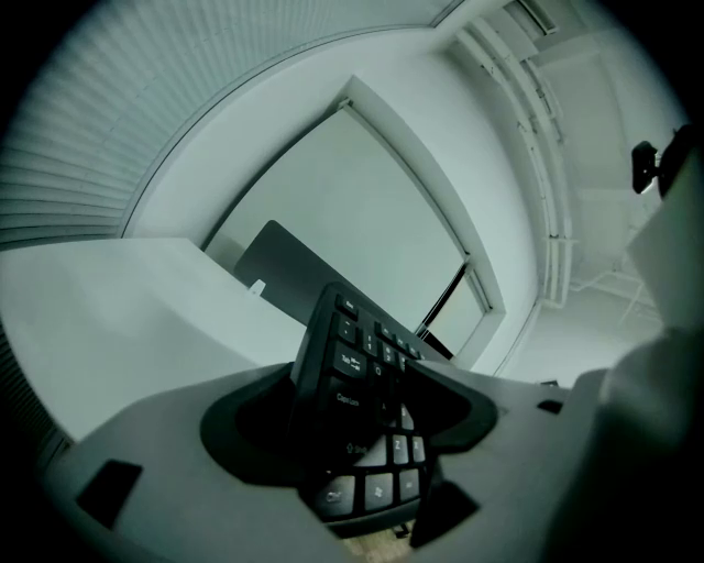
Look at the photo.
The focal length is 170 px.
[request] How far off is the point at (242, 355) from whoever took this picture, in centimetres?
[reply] Estimated at 29.7 cm.
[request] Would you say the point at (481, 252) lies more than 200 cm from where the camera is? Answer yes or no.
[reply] no
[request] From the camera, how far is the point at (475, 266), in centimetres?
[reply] Its depth is about 113.9 cm.
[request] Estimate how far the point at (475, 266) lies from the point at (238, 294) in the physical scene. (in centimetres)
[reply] Just about 151.3 cm.
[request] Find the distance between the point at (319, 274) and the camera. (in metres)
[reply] I'd say 0.584 m.
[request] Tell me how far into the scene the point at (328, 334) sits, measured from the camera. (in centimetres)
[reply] Estimated at 10.9 cm.
